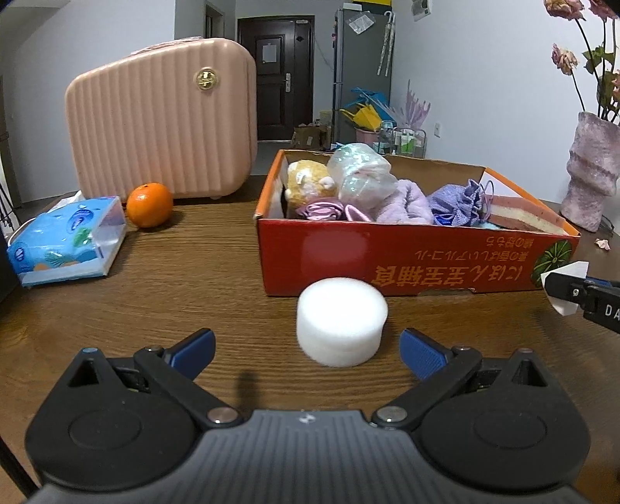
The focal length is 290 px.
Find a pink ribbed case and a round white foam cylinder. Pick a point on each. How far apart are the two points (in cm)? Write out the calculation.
Pink ribbed case: at (143, 121), depth ≈ 31.3 cm
Round white foam cylinder: at (341, 314), depth ≈ 17.5 cm
Difference across the image ≈ 32.8 cm
Depth difference = 31.3 - 17.5 = 13.8 cm
Distance = √(difference across the image² + depth difference²) = √(32.8² + 13.8²) = 35.6 cm
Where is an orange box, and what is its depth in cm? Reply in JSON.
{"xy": [403, 259], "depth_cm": 21.0}
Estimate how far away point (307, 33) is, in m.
3.390
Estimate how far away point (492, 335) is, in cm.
19.4
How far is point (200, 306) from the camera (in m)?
0.222
